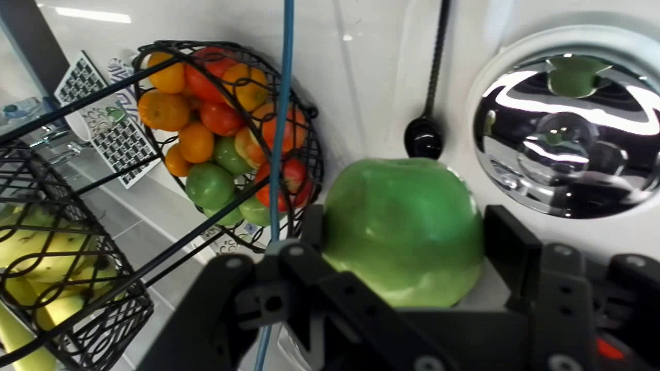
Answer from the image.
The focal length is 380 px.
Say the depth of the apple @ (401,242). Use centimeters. Approx. 14.5 centimeters
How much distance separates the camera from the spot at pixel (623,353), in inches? Approx. 4.3 inches
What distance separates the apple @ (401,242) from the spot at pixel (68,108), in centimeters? Approx. 33.8 centimeters
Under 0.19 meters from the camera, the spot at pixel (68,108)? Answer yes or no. No
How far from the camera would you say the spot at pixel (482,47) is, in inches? Approx. 11.5 inches
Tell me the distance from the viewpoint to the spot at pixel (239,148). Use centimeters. Approx. 50.2 centimeters
